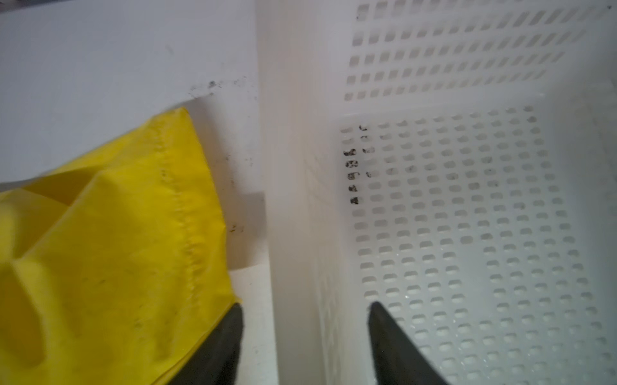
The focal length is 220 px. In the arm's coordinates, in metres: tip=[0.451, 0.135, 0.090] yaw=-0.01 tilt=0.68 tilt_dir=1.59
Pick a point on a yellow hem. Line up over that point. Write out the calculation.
Yellow hem: pixel (187, 216)
Spot straight below the gripper: (307, 281)
Error right in the image: about -0.076 m
Error up in the image: about 0.043 m
Image right, in the arm's axes = (cos(yaw), sin(yaw)) = (cos(-0.01), sin(-0.01)) = (1.000, -0.010)
Image up, in the arm's axes = (-sin(yaw), cos(yaw)) = (0.010, 1.000)
Move = error right * image right + error up * image up = -0.076 * (1.000, -0.010) + 0.043 * (0.010, 1.000) = (-0.076, 0.044) m
Target = tip + move = (0.451, 0.135) + (-0.076, 0.044) = (0.375, 0.179) m
Distance to move = sqrt((-0.076)^2 + 0.044^2) = 0.088 m
Lined up to begin with (within 0.02 m)? 0.088 >= 0.02, so no
